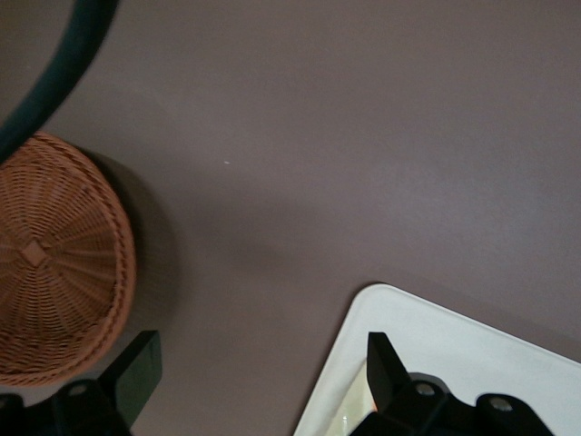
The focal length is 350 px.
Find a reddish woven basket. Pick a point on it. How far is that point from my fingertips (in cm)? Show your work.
Where the fingertips would meet: pixel (266, 335), depth ≈ 16.3 cm
Reddish woven basket: pixel (67, 252), depth ≈ 41.6 cm
Ahead = object depth - fingertip depth = 41.6 - 16.3 = 25.3 cm
Right of the fingertips ≈ -25.6 cm
Down from the fingertips ≈ -1.8 cm
Total distance = √(ahead² + right² + down²) = √(25.3² + (-25.6)² + (-1.8)²) = 36.0 cm
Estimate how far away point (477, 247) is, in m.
0.39
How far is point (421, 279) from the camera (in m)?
0.39
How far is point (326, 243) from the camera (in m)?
0.40
